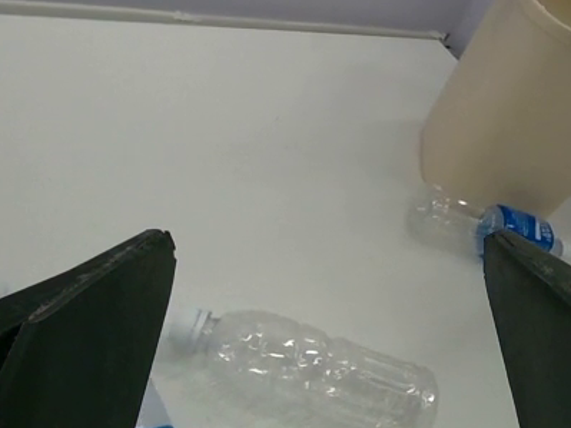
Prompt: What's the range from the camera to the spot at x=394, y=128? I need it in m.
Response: 0.765 metres

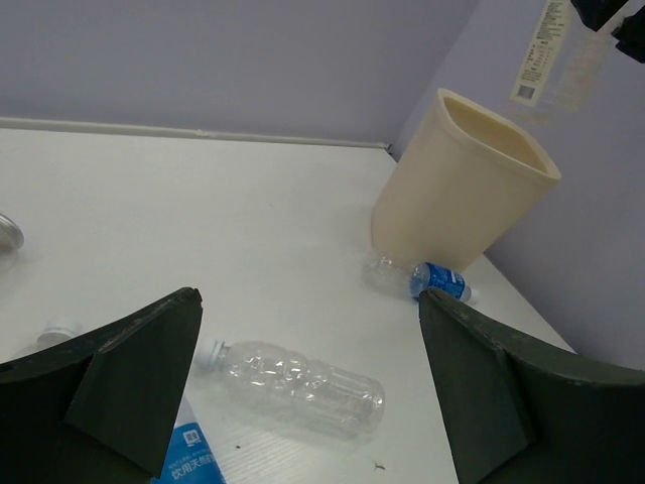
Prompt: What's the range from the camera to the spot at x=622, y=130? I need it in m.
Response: 0.698 metres

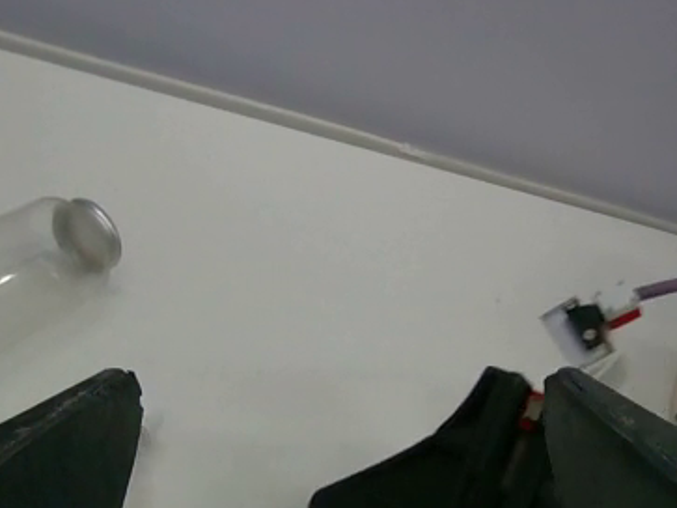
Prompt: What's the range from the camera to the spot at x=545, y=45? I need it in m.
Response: 0.780 metres

